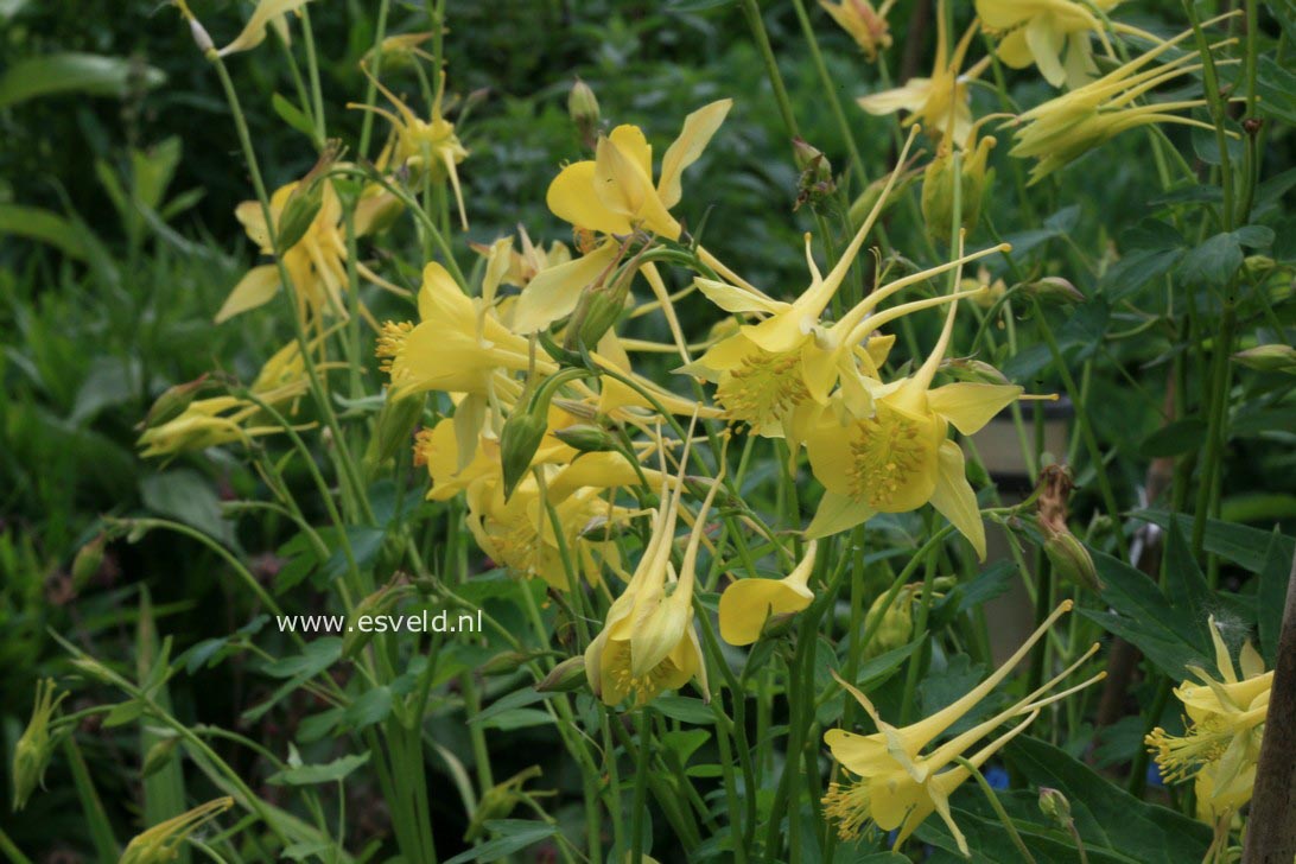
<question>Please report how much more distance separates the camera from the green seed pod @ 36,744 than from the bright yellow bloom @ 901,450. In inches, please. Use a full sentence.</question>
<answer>The green seed pod @ 36,744 sits deeper in the scene than the bright yellow bloom @ 901,450, by 8.4 in.</answer>
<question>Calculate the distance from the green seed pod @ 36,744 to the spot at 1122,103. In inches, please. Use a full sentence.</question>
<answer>The real-world distance between the green seed pod @ 36,744 and the spot at 1122,103 is approximately 15.9 in.</answer>
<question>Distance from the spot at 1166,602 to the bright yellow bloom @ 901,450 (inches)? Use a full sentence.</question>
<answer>In the real scene, the bright yellow bloom @ 901,450 and the spot at 1166,602 are separated by 4.6 in, point to point.</answer>
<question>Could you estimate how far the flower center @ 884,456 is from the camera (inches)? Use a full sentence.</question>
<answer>As far as I can tell, the flower center @ 884,456 is 21.3 in from the camera.</answer>
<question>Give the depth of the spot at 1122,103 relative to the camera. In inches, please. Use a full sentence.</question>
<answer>In this image, the depth of the spot at 1122,103 is roughly 26.7 in.</answer>
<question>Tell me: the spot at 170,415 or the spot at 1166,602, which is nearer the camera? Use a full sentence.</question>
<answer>Out of the spot at 170,415 and the spot at 1166,602, closest to the camera is the spot at 1166,602.</answer>
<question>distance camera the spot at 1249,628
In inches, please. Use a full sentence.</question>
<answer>Looking through the camera, the spot at 1249,628 is about 24.3 in away.</answer>
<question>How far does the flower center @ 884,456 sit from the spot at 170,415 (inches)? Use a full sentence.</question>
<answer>In the real scene, the spot at 170,415 and the flower center @ 884,456 are separated by 12.7 in, point to point.</answer>
